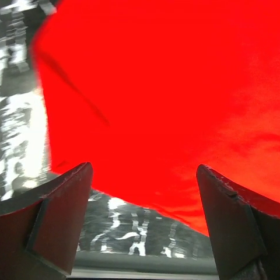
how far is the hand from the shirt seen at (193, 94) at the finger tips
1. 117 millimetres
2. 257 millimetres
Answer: 1.
